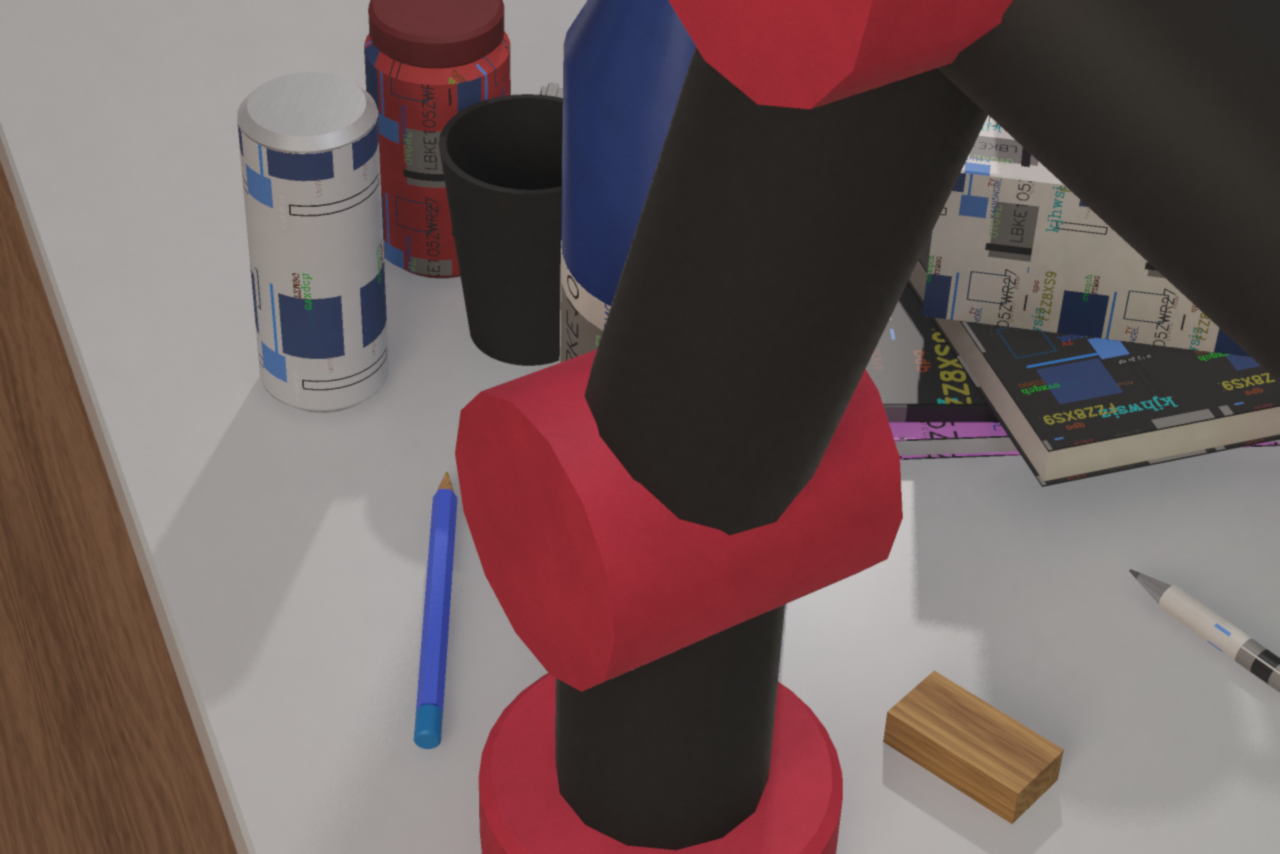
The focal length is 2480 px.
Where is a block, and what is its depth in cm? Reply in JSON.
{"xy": [973, 746], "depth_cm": 85.8}
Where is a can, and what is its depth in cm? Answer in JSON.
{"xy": [315, 239], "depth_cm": 94.9}
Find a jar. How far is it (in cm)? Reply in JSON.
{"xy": [415, 105], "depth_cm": 101.9}
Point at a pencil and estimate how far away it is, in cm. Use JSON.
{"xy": [436, 618], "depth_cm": 90.8}
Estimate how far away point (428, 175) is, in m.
1.040
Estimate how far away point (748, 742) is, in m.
0.779
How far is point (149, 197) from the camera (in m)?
1.123
